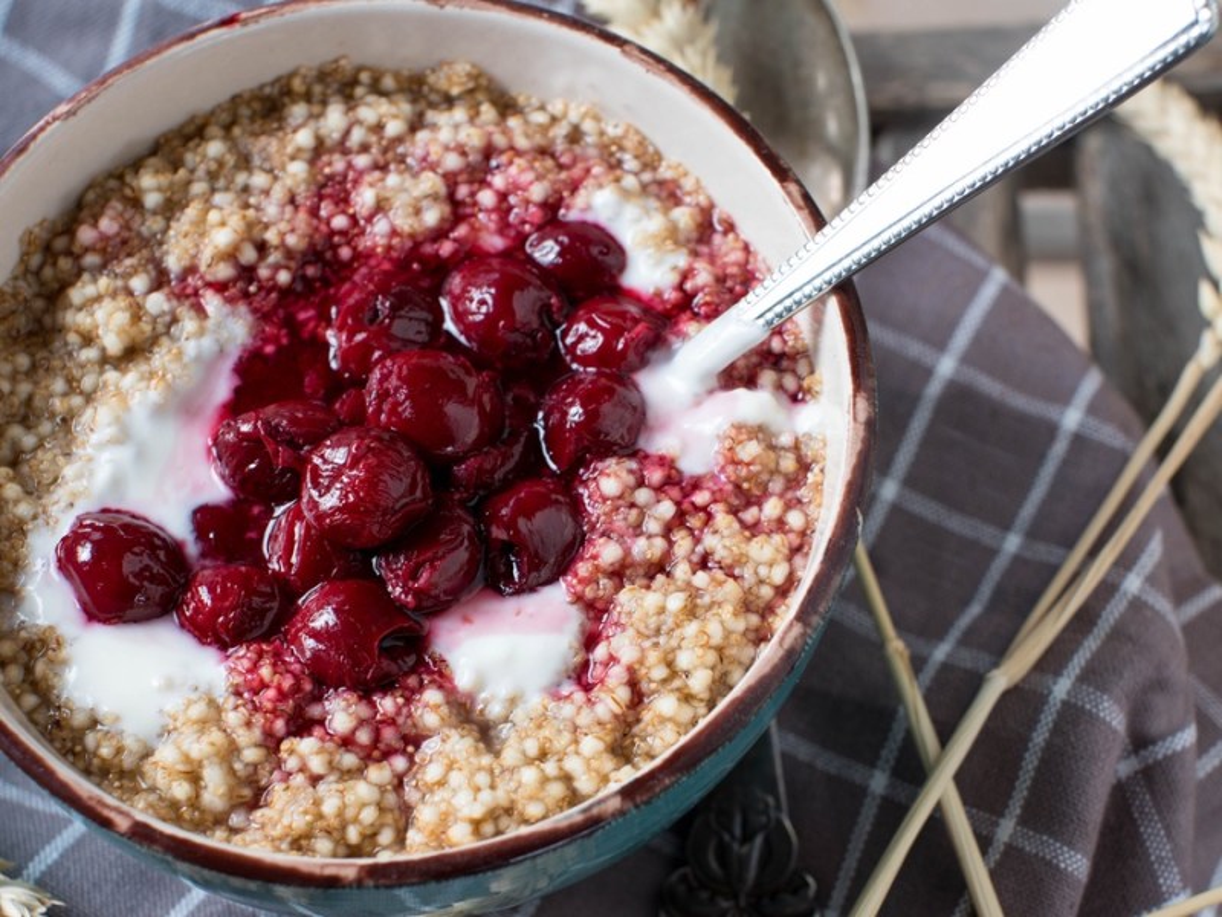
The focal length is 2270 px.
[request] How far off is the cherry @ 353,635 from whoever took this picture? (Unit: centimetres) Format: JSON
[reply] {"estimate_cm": 34.0}
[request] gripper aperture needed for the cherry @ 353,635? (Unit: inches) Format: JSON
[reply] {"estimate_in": 0.6}
